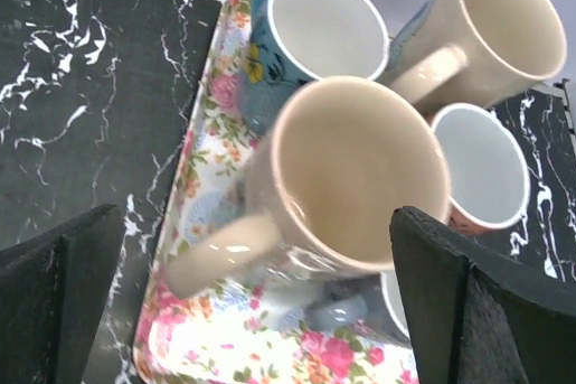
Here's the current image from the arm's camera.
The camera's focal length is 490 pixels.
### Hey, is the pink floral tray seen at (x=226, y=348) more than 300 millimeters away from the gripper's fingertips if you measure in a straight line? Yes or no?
no

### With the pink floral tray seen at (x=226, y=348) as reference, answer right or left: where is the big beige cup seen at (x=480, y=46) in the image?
right

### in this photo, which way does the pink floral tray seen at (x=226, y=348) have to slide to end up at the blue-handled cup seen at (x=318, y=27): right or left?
right

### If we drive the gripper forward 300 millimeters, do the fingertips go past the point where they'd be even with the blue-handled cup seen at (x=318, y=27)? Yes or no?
yes

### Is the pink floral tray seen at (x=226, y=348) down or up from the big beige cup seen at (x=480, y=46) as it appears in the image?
down

